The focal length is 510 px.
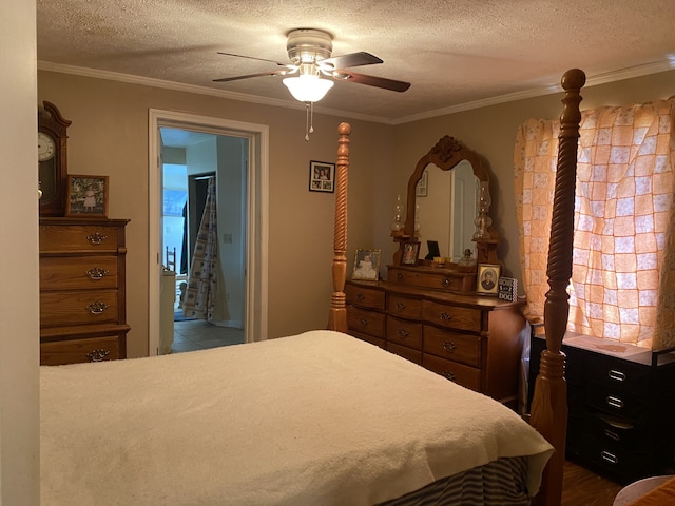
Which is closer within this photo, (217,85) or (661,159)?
(661,159)

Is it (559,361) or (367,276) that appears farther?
(367,276)

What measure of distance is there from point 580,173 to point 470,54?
1.08m

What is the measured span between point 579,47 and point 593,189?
89cm

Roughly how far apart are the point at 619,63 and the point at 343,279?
205 centimetres

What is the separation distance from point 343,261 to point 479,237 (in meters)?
1.36

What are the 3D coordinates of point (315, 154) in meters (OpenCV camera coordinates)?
(-0.19, -0.85, 4.38)

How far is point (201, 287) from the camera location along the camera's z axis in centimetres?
619

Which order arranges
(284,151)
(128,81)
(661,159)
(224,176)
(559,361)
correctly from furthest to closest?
(224,176) > (284,151) > (128,81) > (661,159) > (559,361)

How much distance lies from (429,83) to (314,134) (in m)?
1.21

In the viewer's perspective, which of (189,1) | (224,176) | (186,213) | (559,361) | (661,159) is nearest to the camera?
(559,361)

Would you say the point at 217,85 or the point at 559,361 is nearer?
the point at 559,361

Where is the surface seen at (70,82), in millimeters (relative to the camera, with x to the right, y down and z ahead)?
(-1762, -1123, 3344)

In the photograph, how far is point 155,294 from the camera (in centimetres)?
369

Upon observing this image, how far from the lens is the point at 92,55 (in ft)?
9.98

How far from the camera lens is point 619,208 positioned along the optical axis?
3045mm

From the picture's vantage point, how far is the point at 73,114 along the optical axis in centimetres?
337

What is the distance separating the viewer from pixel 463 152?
13.3 feet

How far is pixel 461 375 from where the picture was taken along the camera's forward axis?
3482 mm

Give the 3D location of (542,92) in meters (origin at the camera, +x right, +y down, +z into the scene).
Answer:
(1.44, -1.13, 3.55)

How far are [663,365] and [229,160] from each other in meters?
4.71

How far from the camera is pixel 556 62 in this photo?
9.77 feet

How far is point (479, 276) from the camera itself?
3850 mm
